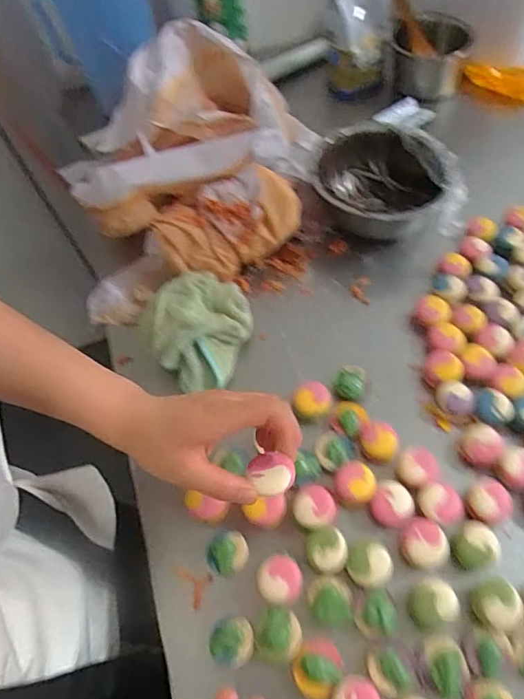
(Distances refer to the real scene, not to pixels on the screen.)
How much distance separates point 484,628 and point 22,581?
0.352 metres

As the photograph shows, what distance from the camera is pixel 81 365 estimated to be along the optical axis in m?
0.383

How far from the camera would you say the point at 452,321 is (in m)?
0.515

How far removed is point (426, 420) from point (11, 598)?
37.2 centimetres

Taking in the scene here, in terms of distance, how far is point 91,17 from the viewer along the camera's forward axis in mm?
683

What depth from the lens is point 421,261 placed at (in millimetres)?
572

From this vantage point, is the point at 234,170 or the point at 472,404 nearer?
the point at 472,404

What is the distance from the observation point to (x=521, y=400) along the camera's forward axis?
447 mm

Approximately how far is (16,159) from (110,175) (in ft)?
2.043

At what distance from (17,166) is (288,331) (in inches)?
31.59

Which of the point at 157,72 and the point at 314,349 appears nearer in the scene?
the point at 314,349

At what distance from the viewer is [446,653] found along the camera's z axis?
0.350 meters

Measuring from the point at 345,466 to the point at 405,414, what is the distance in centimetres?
8.5

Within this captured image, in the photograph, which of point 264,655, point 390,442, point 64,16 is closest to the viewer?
point 264,655

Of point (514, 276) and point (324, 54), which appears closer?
point (514, 276)

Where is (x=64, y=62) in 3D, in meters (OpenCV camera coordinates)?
(-0.292, -0.435, 0.784)

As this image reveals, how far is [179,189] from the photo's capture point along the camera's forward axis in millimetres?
590

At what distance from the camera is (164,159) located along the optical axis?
0.560m

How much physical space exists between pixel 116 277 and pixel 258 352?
206 millimetres

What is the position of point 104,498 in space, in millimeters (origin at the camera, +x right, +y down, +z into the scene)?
(-144, 142, 465)

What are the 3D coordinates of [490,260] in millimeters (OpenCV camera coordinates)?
(283, -109, 550)

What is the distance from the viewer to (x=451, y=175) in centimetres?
56.6

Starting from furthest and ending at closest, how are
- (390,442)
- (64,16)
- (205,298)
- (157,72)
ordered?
(64,16) → (157,72) → (205,298) → (390,442)
